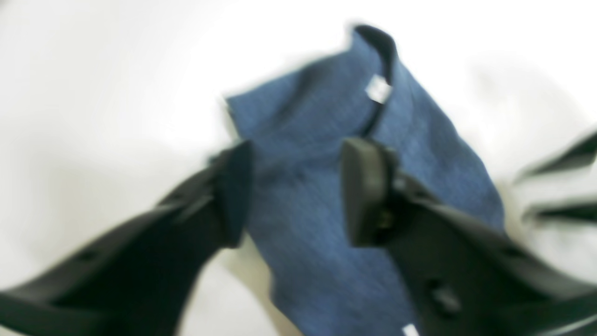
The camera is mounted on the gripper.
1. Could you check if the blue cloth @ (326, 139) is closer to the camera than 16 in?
Yes.
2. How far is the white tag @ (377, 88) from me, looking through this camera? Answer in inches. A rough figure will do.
8
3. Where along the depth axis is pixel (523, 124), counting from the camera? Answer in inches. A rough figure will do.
8
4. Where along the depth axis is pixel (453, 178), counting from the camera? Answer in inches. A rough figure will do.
8
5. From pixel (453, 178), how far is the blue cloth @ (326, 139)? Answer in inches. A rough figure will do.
4
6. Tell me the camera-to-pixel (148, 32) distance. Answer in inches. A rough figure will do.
9
